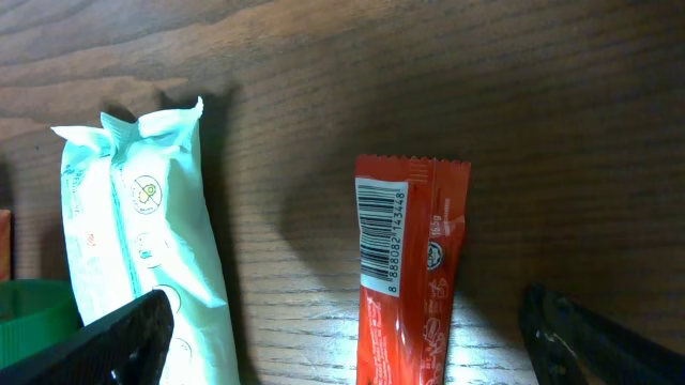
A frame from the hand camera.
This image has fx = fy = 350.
(1) Trading the positions of the green-lidded jar and the red sachet @ x=410, y=188, which of them, the red sachet @ x=410, y=188 or the green-lidded jar, moves to the left?
a: the red sachet b: the green-lidded jar
Solution: a
(2) If the photo is rotated 90 degrees clockwise, which ends up farther right: the teal pack or the green-lidded jar?
a: the green-lidded jar b: the teal pack
Solution: b
(3) If the two objects were actually the same size, which would look smaller in the image, the red sachet @ x=410, y=188 or the green-lidded jar?
a: the red sachet b: the green-lidded jar
Solution: b
(4) To stop the red sachet @ x=410, y=188 from being pushed sideways into the green-lidded jar, which side of the red sachet @ x=410, y=188 should a stopper go on, right or left, as the camera sees it?
a: right b: left
Solution: b
(5) If one arm comes in from the left edge of the photo and another from the right, which arm is farther from the teal pack, left or right?
a: right b: left
Solution: a
(6) To get rid of the teal pack with a single half-width crop, which side should I cut away, right or left?
a: left b: right
Solution: a
